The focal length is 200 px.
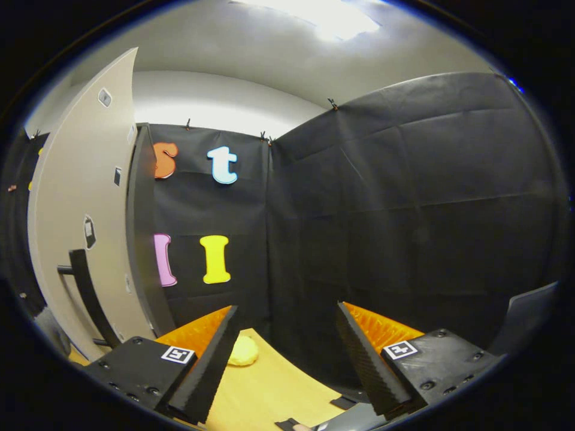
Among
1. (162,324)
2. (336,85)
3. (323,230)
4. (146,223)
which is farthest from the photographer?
(336,85)

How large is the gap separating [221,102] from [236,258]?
1509 mm

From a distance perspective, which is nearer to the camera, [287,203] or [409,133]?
[409,133]

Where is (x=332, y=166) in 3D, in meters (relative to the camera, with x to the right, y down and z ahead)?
(0.200, -0.248, 0.815)

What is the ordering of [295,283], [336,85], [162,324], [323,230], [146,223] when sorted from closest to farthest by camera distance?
[162,324] < [146,223] < [323,230] < [295,283] < [336,85]

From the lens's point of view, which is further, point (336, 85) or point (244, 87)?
point (336, 85)

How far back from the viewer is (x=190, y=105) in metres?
1.183

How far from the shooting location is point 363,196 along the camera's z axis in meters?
0.677

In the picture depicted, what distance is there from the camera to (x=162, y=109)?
1.017 metres

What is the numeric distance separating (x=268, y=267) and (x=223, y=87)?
1.906 m

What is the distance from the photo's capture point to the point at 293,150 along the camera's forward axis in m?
1.047

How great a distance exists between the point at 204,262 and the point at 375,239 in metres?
0.823

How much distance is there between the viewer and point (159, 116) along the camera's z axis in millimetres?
1011

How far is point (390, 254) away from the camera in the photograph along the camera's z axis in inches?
22.61

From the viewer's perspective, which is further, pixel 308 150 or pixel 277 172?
pixel 277 172

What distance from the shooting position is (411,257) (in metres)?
0.511

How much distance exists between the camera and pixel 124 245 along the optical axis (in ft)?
1.027

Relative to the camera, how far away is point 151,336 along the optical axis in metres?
0.293

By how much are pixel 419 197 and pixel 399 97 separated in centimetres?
47.3

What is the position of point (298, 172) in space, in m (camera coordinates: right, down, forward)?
(0.060, -0.261, 1.003)

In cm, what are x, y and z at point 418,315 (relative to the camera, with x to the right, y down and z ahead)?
(44.1, 37.5, 44.2)

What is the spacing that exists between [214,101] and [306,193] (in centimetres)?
132.6

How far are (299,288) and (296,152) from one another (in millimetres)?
846
